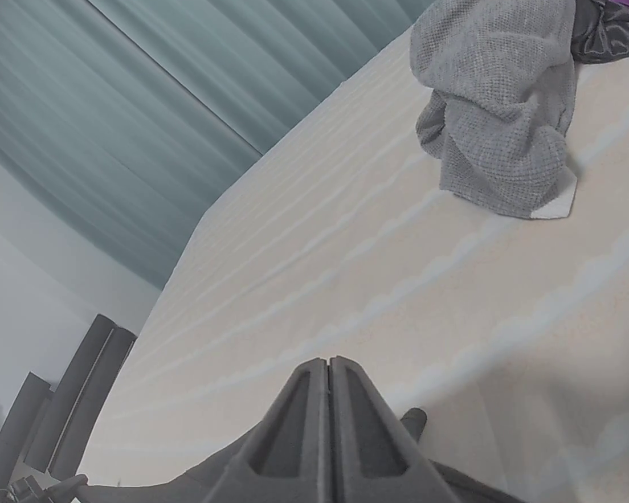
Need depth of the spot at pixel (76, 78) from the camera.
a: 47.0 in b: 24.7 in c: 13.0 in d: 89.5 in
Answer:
a: 47.0 in
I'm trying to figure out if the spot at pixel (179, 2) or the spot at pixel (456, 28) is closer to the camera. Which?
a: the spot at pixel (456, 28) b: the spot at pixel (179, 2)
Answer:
a: the spot at pixel (456, 28)
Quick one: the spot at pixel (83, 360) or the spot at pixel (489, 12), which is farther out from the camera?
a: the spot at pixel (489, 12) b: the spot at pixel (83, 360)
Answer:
b: the spot at pixel (83, 360)
